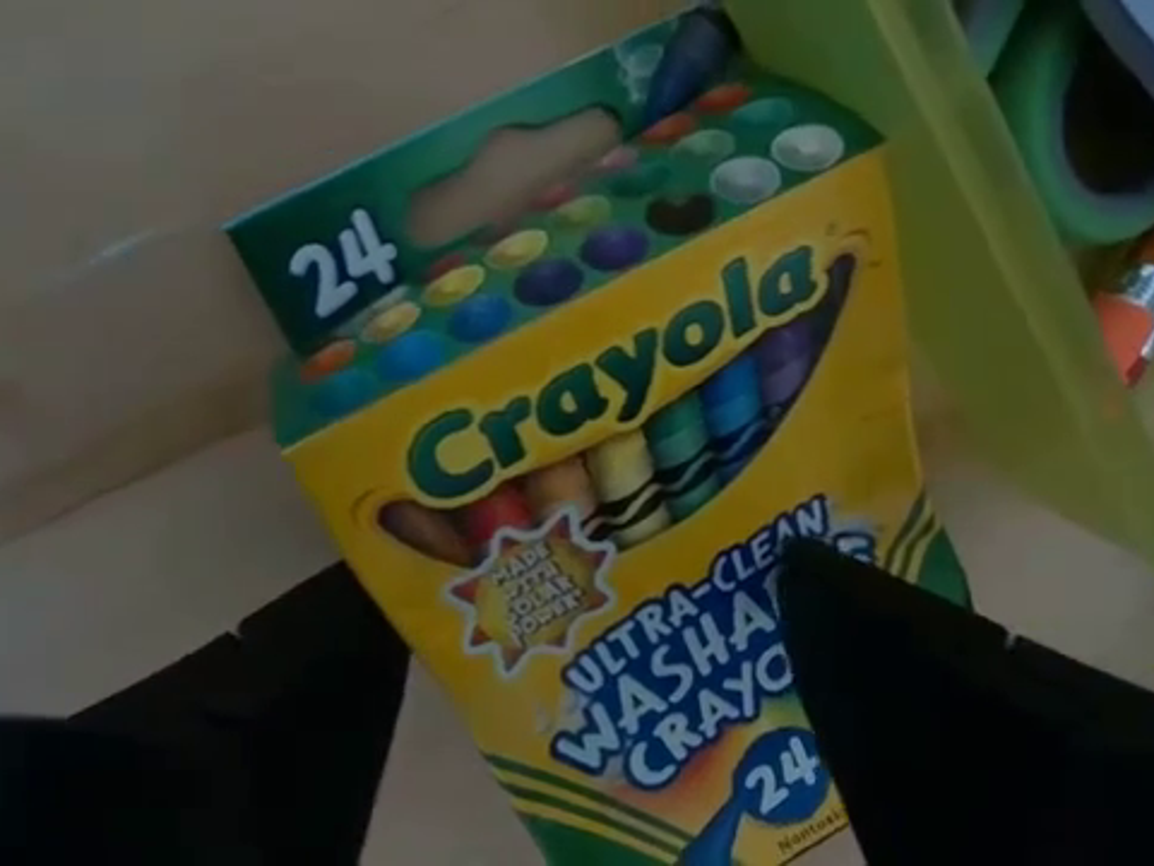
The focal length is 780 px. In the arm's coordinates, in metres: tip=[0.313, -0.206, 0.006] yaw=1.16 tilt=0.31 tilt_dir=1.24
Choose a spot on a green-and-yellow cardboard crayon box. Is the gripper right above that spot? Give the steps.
Green-and-yellow cardboard crayon box: pixel (592, 407)
Going straight down, the gripper lands at: (604, 576)
Offset right in the image ≈ -0.009 m
Offset up in the image ≈ 0.030 m
Image right, in the arm's axes = (cos(yaw), sin(yaw)) = (cos(1.16), sin(1.16)) = (0.399, 0.917)
Image up, in the arm's axes = (-sin(yaw), cos(yaw)) = (-0.917, 0.399)
Move = offset right × image right + offset up × image up = -0.009 × (0.399, 0.917) + 0.030 × (-0.917, 0.399) = (-0.031, 0.004) m
New position = tip + move = (0.313, -0.206) + (-0.031, 0.004) = (0.282, -0.202) m
Length of the move = √((-0.031)² + 0.004²) = 0.031 m
Lined up (within 0.02 m)? 0.031 ≥ 0.02, so no
